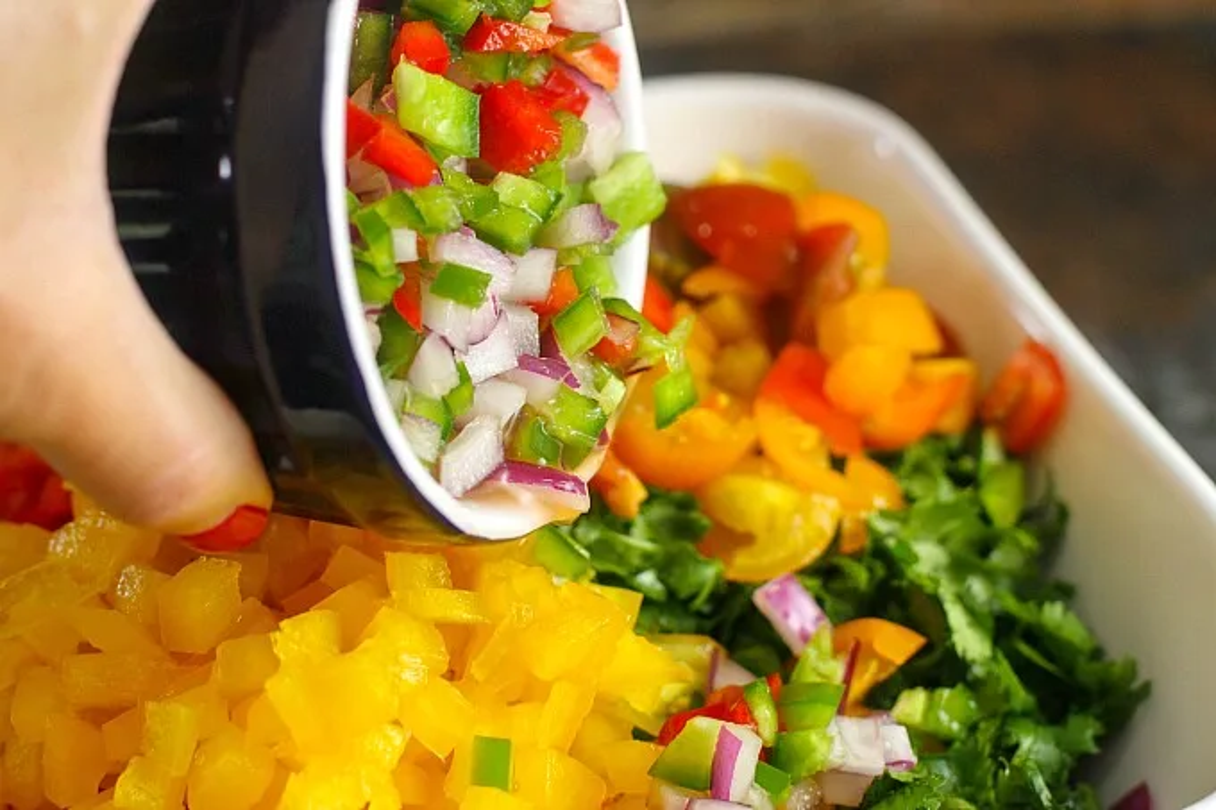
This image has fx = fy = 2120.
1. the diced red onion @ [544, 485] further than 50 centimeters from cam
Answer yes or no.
No.
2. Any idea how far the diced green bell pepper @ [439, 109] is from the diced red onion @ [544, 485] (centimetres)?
Around 5.5 centimeters.
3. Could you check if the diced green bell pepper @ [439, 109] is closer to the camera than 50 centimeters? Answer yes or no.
Yes.
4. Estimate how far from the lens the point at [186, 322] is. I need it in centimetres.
Around 27.3 centimeters.
